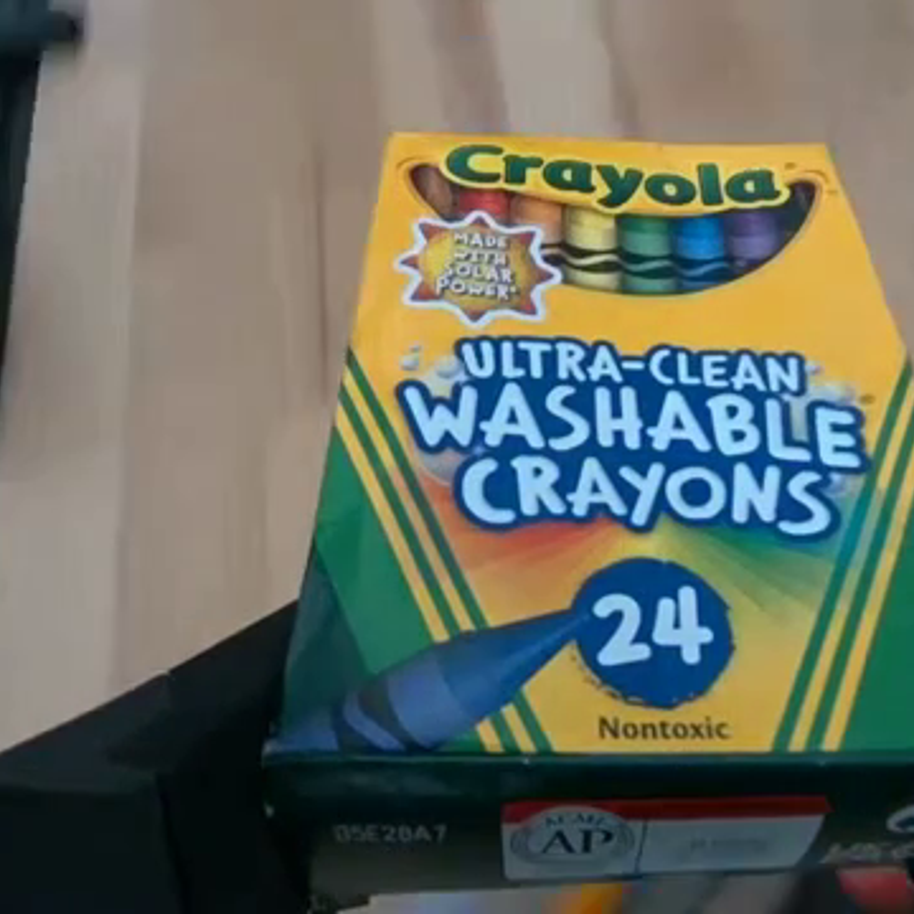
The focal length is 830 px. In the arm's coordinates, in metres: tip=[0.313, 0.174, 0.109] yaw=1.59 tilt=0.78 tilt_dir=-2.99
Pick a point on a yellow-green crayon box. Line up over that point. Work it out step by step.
Yellow-green crayon box: pixel (656, 668)
Going straight down, the gripper lands at: (624, 600)
Gap right in the image ≈ 0.004 m
Gap up in the image ≈ -0.014 m
Image right, in the arm's axes = (cos(yaw), sin(yaw)) = (cos(1.59), sin(1.59)) = (-0.019, 1.000)
Image up, in the arm's axes = (-sin(yaw), cos(yaw)) = (-1.000, -0.019)
Move = gap right × image right + gap up × image up = 0.004 × (-0.019, 1.000) + (-0.014) × (-1.000, -0.019) = (0.014, 0.004) m
Target = tip + move = (0.313, 0.174) + (0.014, 0.004) = (0.327, 0.178) m
Length of the move = √(0.014² + 0.004²) = 0.015 m
Lined up before moving (within 0.02 m)? 0.015 < 0.02, so yes
